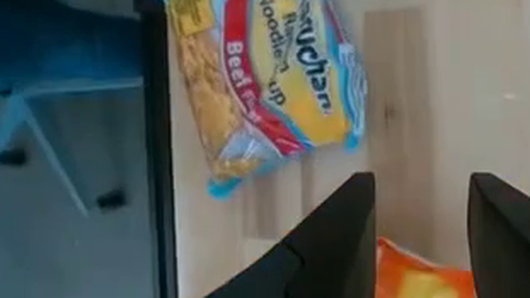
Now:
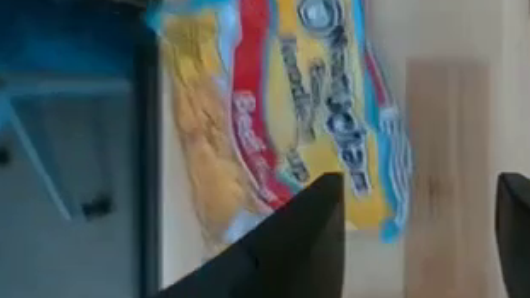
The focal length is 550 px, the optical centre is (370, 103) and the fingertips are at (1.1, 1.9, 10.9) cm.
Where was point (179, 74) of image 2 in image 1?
[182, 29]
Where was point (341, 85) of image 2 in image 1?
[306, 26]
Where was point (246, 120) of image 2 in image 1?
[235, 60]
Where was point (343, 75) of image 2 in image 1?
[308, 18]
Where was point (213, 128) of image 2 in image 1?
[210, 70]
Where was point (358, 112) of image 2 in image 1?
[321, 47]
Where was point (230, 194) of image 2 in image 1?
[226, 121]
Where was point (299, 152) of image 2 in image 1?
[277, 82]
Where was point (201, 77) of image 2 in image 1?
[199, 30]
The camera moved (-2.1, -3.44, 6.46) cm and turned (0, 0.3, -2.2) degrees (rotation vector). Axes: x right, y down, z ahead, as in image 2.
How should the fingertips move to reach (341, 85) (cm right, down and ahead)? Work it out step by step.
Same point in image 1: (306, 26)
Lens distortion: small
Without the rotation = (306, 26) rotated by (0, -0.3, 2.2) degrees = (306, 23)
Shift in y = 23 - 85 = -62 px
Pixels from centre = 23 - 103 = -80 px
Depth = (focal length * move down - pixels from centre * move ahead) / shift = (550 * (-3.44) - (-80) * 6.46) / (-62) = (-1892 - (-516.8)) / (-62) = -1375.2 / (-62) = 22.2 cm
Right of the camera = (x - centre x) * depth / focal length = (341 - 370) * 22.2 / 550 = -1.2 cm
Down from the camera = (y - centre y) * depth / focal length = (85 - 103) * 22.2 / 550 = -0.7 cm
Offset = (right, down, depth) - fingertips = (-1.2, -0.7, 22.2) - (1.1, 1.9, 10.9) = (-2.3, -2.6, 11.3) cm
Between the fingers? no
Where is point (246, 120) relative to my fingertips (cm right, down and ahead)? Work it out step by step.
Same point in image 1: (235, 60)
Lens distortion: small
Without the rotation = (235, 60) rotated by (0, -0.3, 2.2) degrees = (234, 55)
Shift in y = 55 - 120 = -65 px
Pixels from centre = 55 - 103 = -48 px
Depth = (focal length * move down - pixels from centre * move ahead) / shift = (550 * (-3.44) - (-48) * 6.46) / (-65) = (-1892 - (-310.08)) / (-65) = -1581.92 / (-65) = 24.3 cm
Right of the camera = (x - centre x) * depth / focal length = (246 - 370) * 24.3 / 550 = -5.5 cm
Down from the camera = (y - centre y) * depth / focal length = (120 - 103) * 24.3 / 550 = 0.8 cm
Offset = (right, down, depth) - fingertips = (-5.5, 0.8, 24.3) - (1.1, 1.9, 10.9) = (-6.6, -1.1, 13.4) cm
Between the fingers? no
